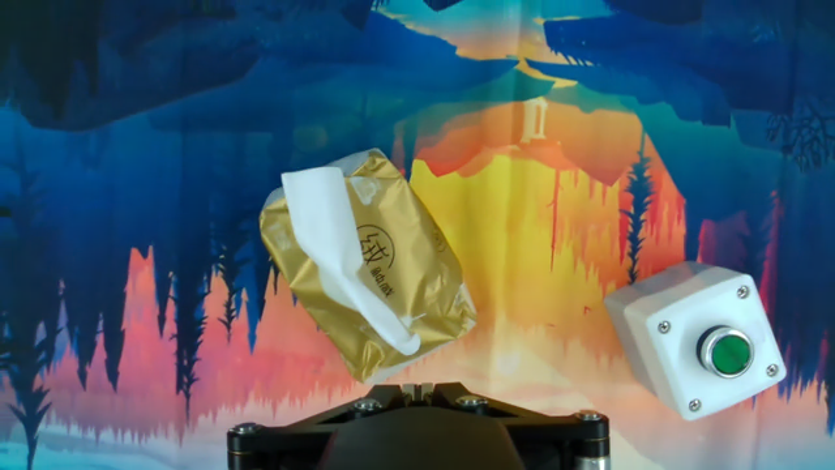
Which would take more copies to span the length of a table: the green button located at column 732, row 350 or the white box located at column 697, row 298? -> the green button
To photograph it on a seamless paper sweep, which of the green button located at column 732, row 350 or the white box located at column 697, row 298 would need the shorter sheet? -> the green button
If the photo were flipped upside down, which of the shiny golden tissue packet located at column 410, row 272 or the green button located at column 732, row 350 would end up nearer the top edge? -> the green button
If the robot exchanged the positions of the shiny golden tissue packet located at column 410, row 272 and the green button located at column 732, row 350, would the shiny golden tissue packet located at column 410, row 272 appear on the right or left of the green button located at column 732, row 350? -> right
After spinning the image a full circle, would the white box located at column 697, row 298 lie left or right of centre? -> right
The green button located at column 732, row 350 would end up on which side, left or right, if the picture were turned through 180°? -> left
